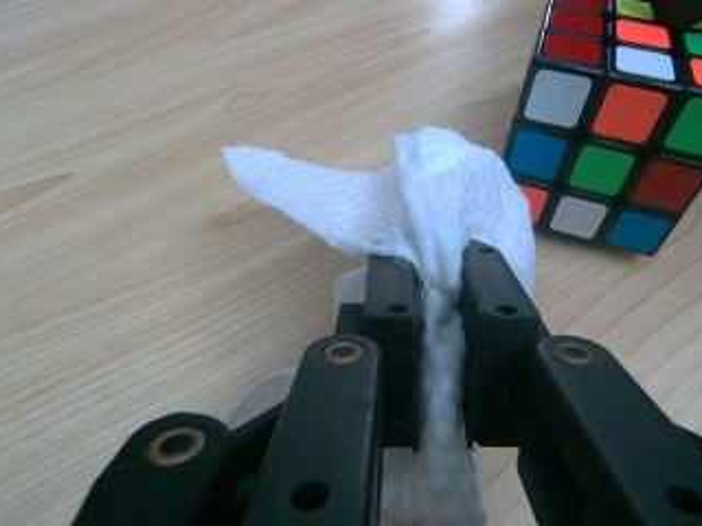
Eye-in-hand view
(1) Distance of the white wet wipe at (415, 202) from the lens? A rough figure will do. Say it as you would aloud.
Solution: one hundred three millimetres
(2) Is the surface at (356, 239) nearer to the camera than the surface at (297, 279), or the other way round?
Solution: the surface at (356, 239)
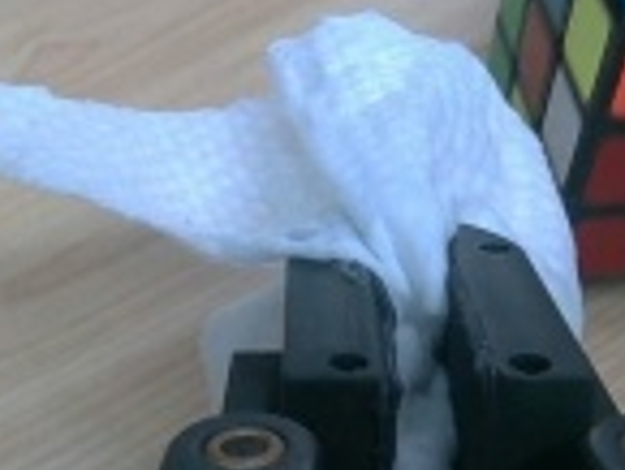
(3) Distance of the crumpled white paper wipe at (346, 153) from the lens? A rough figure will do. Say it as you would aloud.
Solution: one hundred two millimetres
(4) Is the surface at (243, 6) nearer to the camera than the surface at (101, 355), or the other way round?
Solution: the surface at (101, 355)
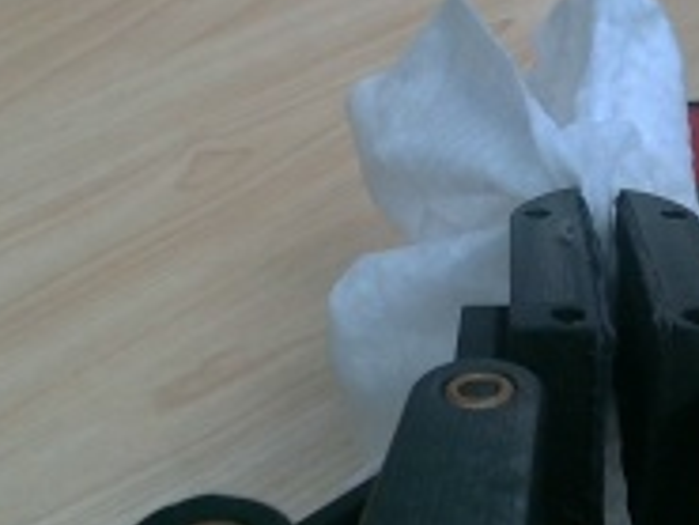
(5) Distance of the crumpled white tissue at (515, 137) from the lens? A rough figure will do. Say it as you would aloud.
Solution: one hundred six millimetres
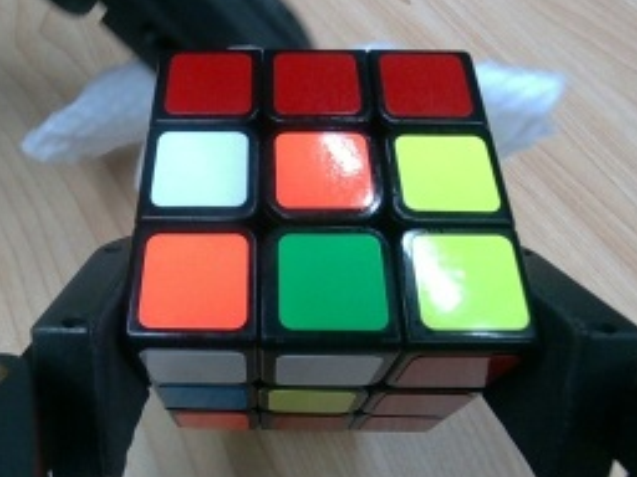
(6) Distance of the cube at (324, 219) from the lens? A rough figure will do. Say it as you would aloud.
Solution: seventy millimetres
